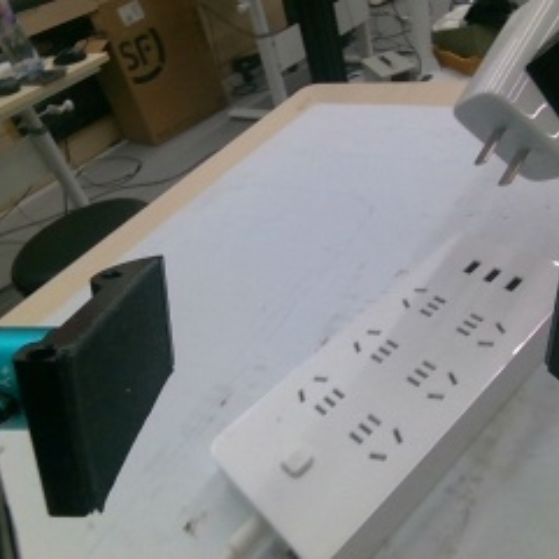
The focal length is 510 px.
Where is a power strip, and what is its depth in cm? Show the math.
Position in the image: (392, 390)
Opposite edges: (355, 322), (463, 450)
Span in pixels = √((463 − 355)² + (450 − 322)²) = 167 px
Real span ≈ 9.0 cm
Depth = focal length × real span / span in pixels = 510 × 9.0 / 167 = 27.5 cm
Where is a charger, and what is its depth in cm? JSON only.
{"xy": [525, 98], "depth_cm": 17.5}
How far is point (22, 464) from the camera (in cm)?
30.9
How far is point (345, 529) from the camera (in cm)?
20.7
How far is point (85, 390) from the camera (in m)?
0.069
